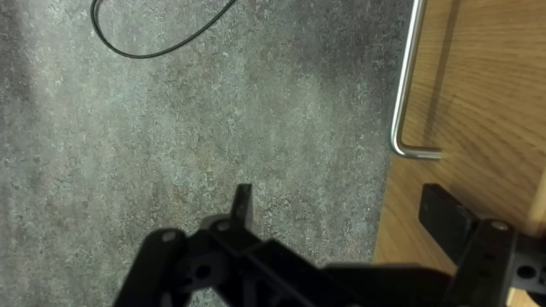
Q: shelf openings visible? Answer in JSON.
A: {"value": false}
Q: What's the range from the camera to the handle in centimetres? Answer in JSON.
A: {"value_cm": 18}
